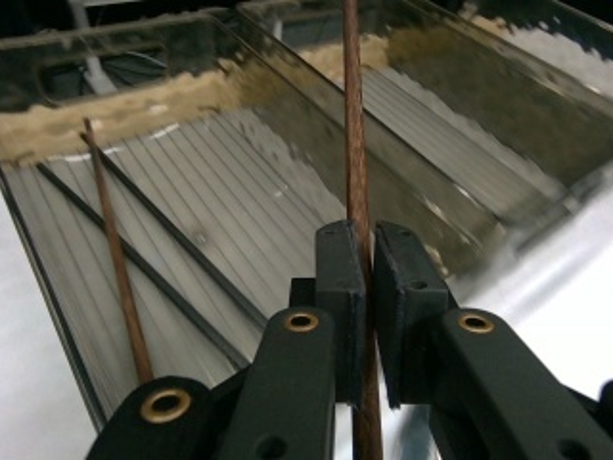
1. How far is the black chopstick seen at <179, 236> from where the picture was taken?
25.7 centimeters
2. What depth does the camera see the spot at <190, 48> at?
30.9 centimeters
3. Tell me how far into the scene the spot at <466, 158> sits, measured from the camera.
34.5 centimeters
4. How far off is the spot at <20, 374> from whoever took this picture?
19.9 centimeters
5. Can you tell how far the spot at <110, 234> is from the camera?
25.1 centimeters
6. Distance of the spot at <192, 156> from the lens?
30.9 centimeters
